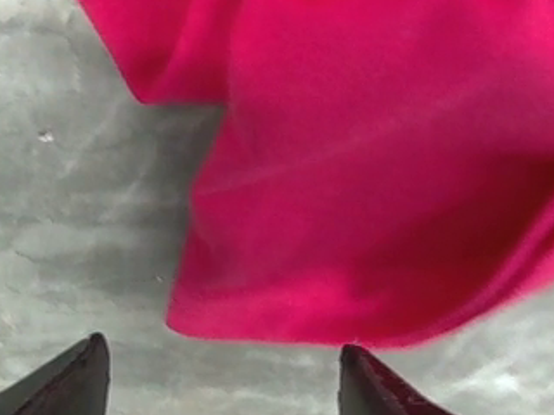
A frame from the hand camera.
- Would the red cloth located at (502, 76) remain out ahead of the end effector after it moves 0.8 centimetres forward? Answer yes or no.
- Yes.
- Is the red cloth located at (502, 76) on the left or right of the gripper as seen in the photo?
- right
